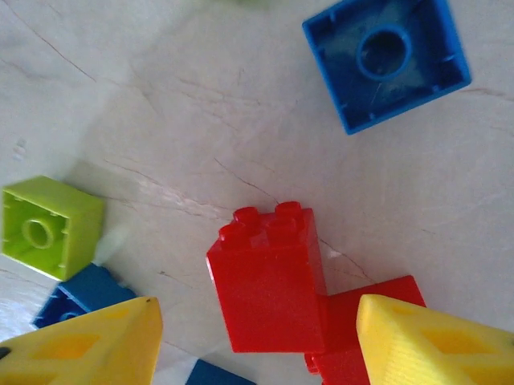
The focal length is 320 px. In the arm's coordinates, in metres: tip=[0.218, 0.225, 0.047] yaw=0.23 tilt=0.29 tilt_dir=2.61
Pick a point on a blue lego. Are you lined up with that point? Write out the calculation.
Blue lego: at (389, 56)
Where the gripper would land: (262, 301)
Offset right in the image: about 0.033 m
Offset up in the image: about 0.070 m
Image right, in the arm's axes = (cos(yaw), sin(yaw)) = (cos(0.23), sin(0.23)) = (0.974, 0.228)
Image up, in the arm's axes = (-sin(yaw), cos(yaw)) = (-0.228, 0.974)
Move = offset right * image right + offset up * image up = 0.033 * (0.974, 0.228) + 0.070 * (-0.228, 0.974) = (0.016, 0.076) m
New position = tip + move = (0.218, 0.225) + (0.016, 0.076) = (0.234, 0.301) m
Length of the move = sqrt(0.016^2 + 0.076^2) = 0.078 m
Lined up (within 0.02 m)? 0.078 >= 0.02, so no
